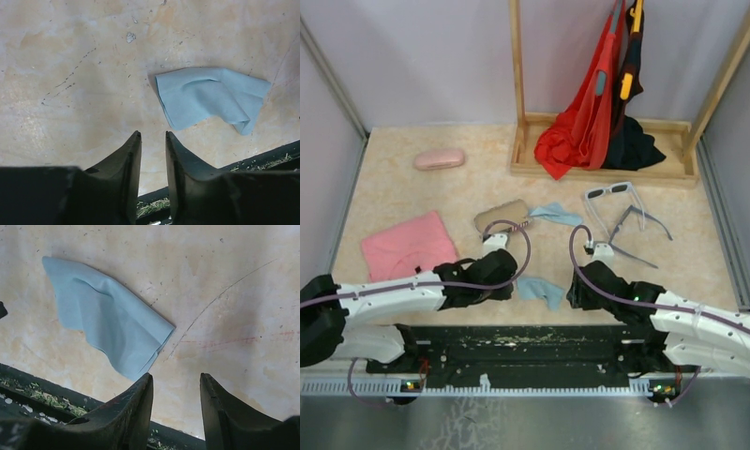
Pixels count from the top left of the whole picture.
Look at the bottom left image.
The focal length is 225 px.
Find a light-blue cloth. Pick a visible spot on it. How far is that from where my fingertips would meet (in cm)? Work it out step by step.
Where the fingertips would meet: pixel (177, 377), depth ≈ 14.9 cm
Light-blue cloth: pixel (106, 316), depth ≈ 18.9 cm
Forward = object depth − fingertip depth = 18.9 − 14.9 = 4.0 cm
Right of the fingertips ≈ -6.1 cm
Down from the fingertips ≈ -4.6 cm
Distance = √(forward² + right² + down²) = √(4.0² + (-6.1)² + (-4.6)²) = 8.6 cm
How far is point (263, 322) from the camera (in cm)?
15.4
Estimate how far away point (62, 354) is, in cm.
22.5
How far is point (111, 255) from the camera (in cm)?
18.5
